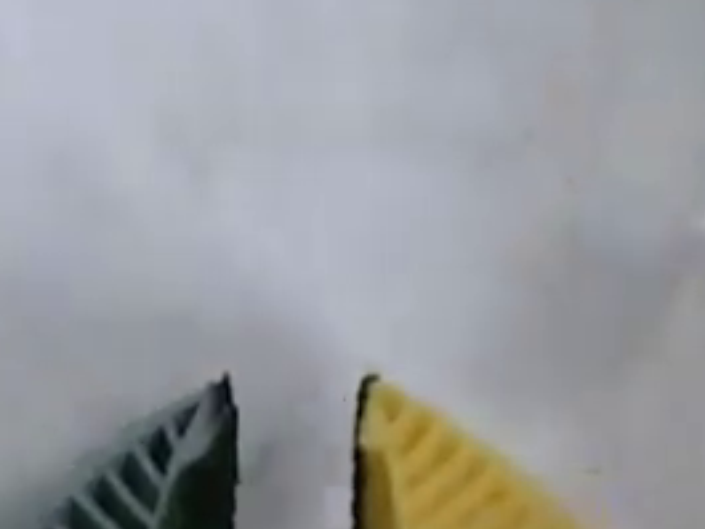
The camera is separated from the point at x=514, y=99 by five inches.
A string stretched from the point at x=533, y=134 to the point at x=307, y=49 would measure one inch.
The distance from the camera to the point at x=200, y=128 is five inches.
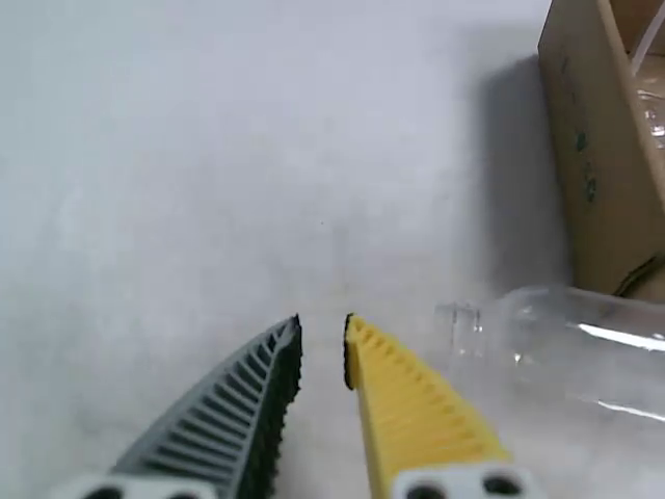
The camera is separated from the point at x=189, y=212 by eight inches.
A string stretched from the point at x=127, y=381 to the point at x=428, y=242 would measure five inches.
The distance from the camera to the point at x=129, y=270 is seven inches.
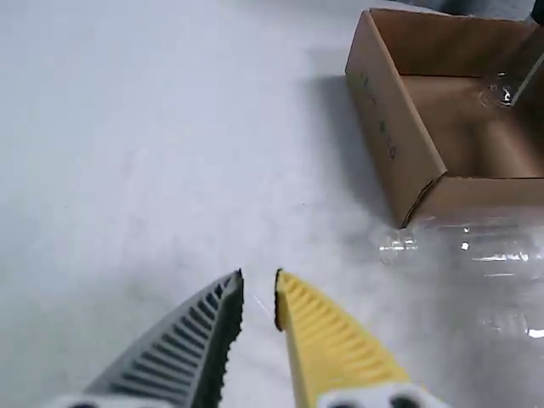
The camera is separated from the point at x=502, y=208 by nine inches.
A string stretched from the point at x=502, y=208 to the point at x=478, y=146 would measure three inches.
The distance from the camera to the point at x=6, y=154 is nine inches.
